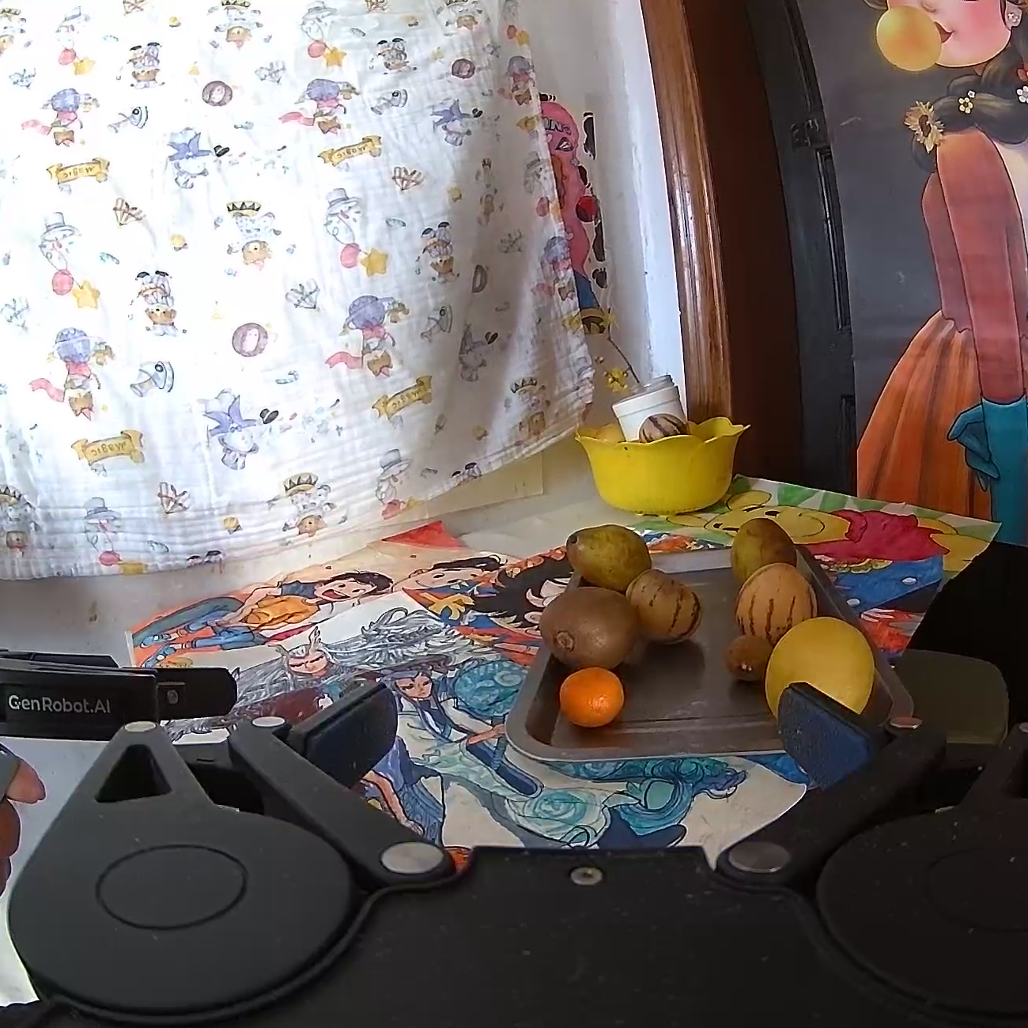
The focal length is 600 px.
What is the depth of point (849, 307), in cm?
82.2
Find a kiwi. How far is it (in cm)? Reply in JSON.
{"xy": [587, 626], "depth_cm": 34.1}
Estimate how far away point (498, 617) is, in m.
0.459
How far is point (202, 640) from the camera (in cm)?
41.7
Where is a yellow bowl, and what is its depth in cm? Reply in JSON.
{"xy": [679, 473], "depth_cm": 65.7}
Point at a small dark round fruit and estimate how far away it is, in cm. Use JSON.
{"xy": [749, 655], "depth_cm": 31.9}
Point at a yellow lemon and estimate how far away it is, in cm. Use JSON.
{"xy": [828, 655], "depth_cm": 25.1}
